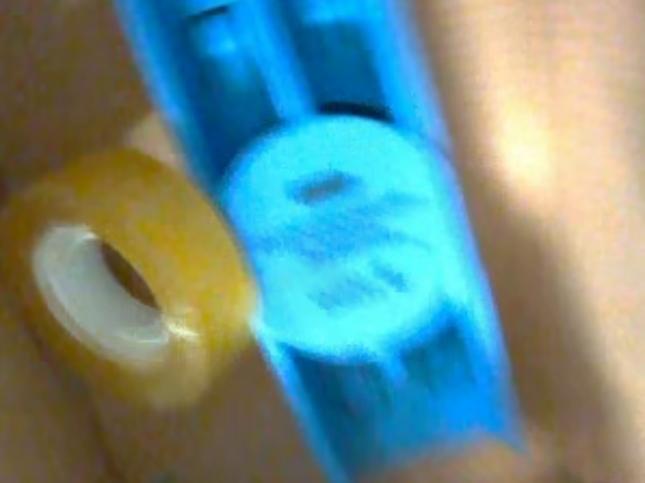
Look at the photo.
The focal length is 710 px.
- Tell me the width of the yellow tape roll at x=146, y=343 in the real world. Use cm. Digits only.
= 5.7
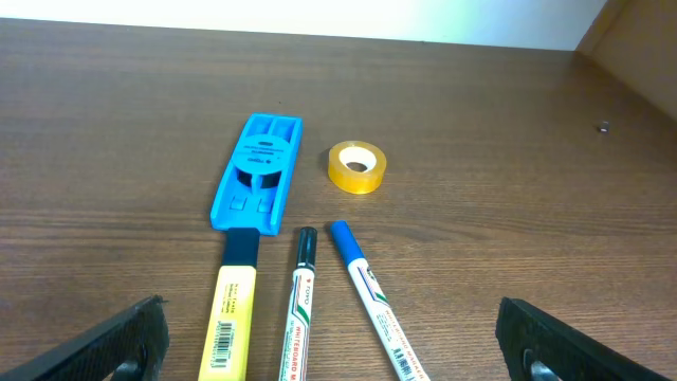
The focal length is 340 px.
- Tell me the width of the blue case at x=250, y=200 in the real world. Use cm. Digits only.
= 5.5
